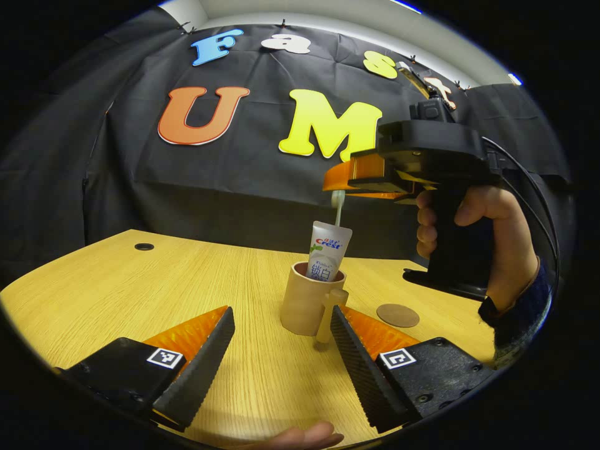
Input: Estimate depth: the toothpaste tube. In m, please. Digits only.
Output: 0.207
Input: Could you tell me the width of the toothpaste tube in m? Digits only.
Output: 0.037
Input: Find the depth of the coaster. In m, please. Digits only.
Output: 0.290
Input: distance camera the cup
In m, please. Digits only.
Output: 0.221
